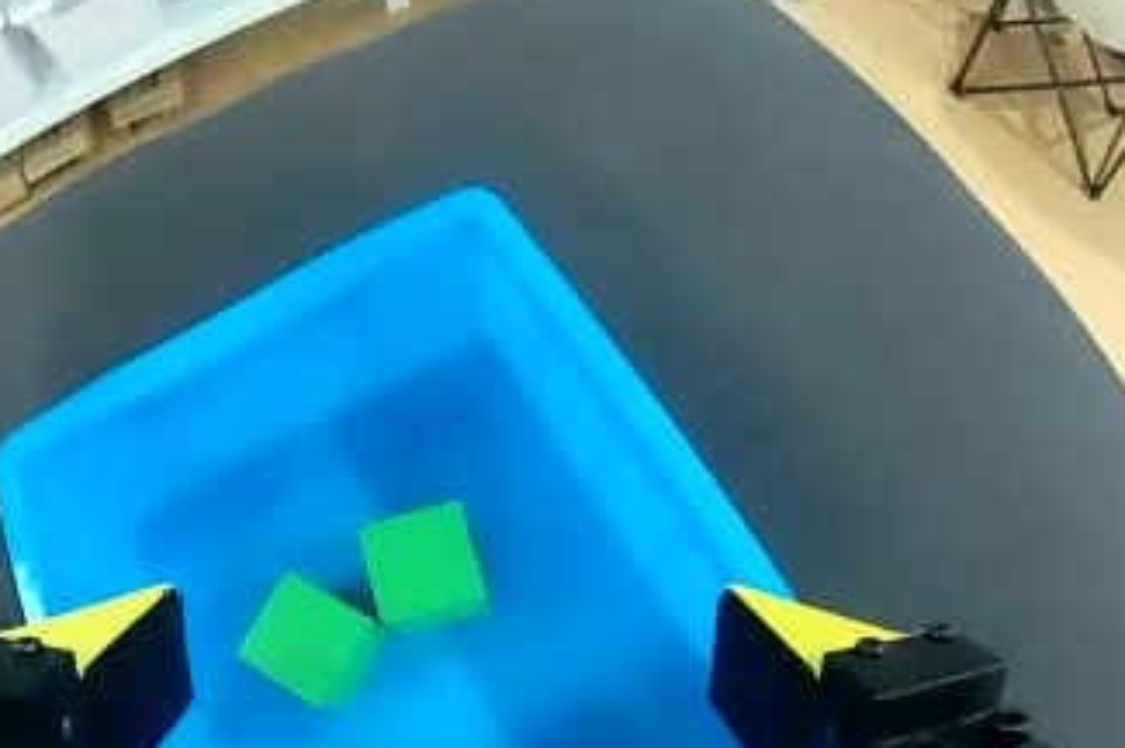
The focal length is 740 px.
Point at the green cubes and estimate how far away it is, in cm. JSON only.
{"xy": [424, 562], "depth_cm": 19.5}
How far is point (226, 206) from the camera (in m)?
0.312
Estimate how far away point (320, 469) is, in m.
0.243
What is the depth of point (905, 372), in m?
0.241
